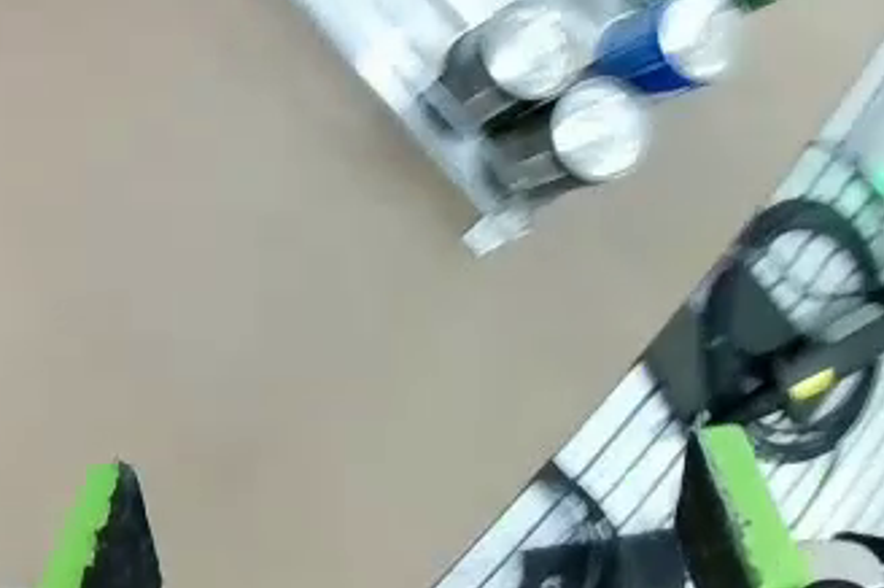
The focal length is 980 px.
Prompt: Teleop here, how wide is the can at pixel <672, 47> so I can set the jaws?
(a) 1.8 inches (b) 0.6 inches (c) 1.2 inches (d) 0.8 inches
Response: a

Prompt: What distance separates the can at pixel <672, 47> from the camera?
(a) 38.1 inches (b) 18.8 inches
Response: b

